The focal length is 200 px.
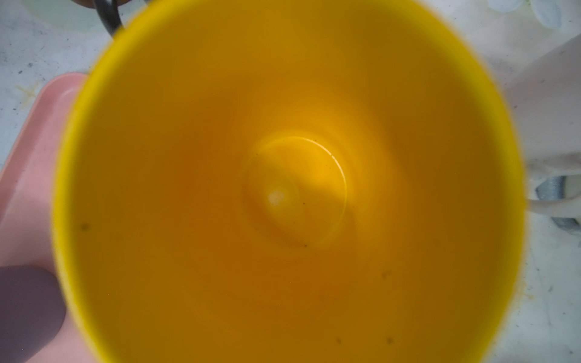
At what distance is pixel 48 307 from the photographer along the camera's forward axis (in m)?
0.175

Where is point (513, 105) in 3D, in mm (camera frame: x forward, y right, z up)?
(217, 244, 87)

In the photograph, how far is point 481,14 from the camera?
0.739ft

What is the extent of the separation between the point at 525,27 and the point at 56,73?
503 millimetres

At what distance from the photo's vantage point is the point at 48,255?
19.4cm

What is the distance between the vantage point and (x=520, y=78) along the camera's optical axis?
0.221 meters

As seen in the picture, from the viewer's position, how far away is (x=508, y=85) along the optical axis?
0.721ft

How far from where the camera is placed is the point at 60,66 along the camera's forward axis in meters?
0.210

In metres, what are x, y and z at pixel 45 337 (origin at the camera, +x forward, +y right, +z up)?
(0.175, -0.208, -0.117)

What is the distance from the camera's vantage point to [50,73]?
21.0 centimetres

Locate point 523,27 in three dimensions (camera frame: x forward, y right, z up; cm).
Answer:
(22.5, 26.3, 17.0)

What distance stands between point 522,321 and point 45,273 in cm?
46.2

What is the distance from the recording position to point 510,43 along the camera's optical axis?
8.80 inches

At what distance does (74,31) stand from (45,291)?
242mm

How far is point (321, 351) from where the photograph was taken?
0.202ft

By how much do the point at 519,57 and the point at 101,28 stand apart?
0.449m
